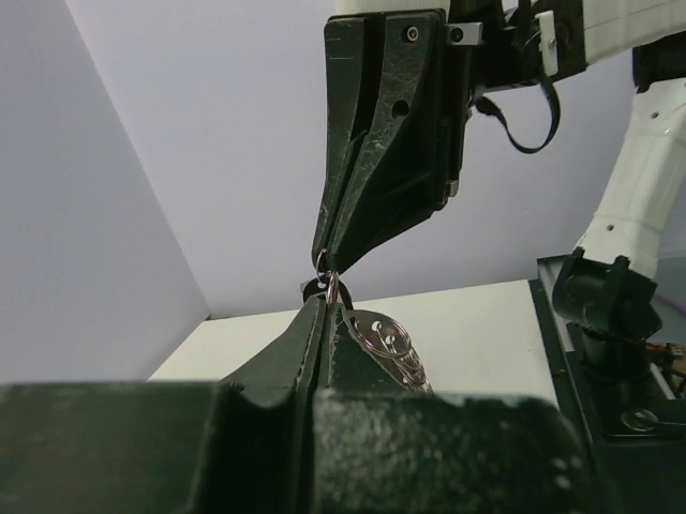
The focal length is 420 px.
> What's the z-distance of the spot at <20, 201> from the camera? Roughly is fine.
About 64 centimetres.
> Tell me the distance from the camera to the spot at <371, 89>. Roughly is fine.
About 21 centimetres.
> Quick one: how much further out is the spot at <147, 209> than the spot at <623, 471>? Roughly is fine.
About 50 centimetres.
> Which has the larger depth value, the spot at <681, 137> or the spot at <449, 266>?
The spot at <449, 266>.
